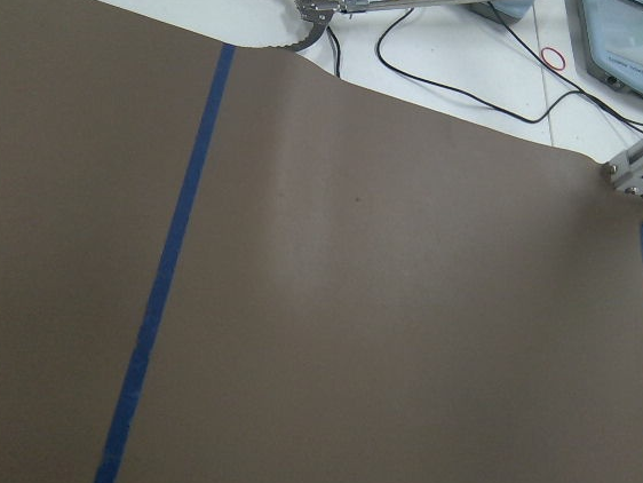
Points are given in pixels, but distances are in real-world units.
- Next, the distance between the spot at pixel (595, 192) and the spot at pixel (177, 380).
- roughly 40.2 cm
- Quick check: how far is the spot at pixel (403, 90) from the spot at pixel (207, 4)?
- roughly 23.8 cm
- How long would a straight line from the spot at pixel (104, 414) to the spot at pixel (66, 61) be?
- roughly 24.5 cm
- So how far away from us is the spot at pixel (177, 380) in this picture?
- roughly 30.3 cm
